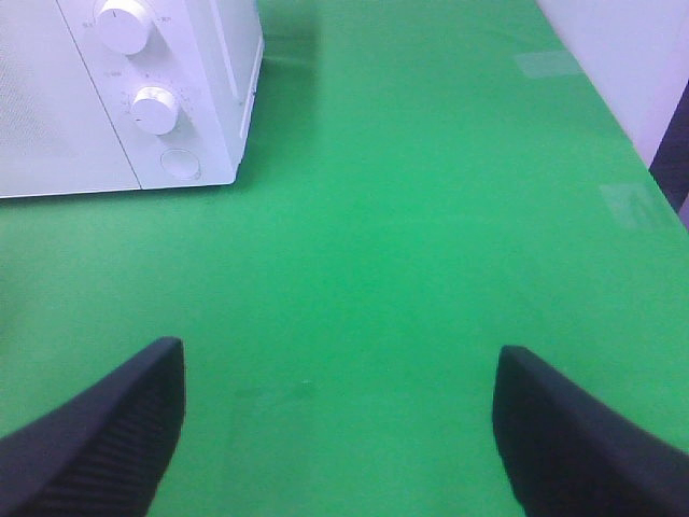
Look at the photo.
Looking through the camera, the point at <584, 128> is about 57 centimeters away.
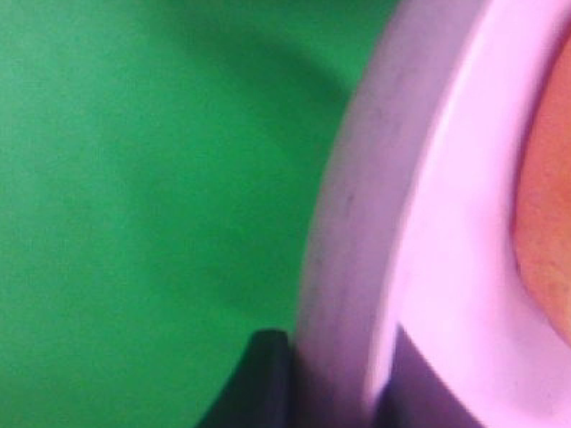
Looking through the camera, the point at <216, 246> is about 28 centimeters away.
